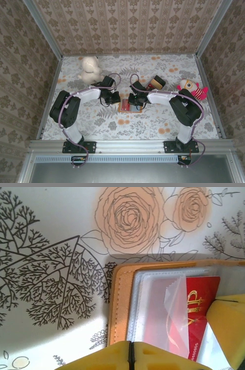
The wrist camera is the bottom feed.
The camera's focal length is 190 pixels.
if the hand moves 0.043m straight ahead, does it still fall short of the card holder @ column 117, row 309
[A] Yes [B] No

B

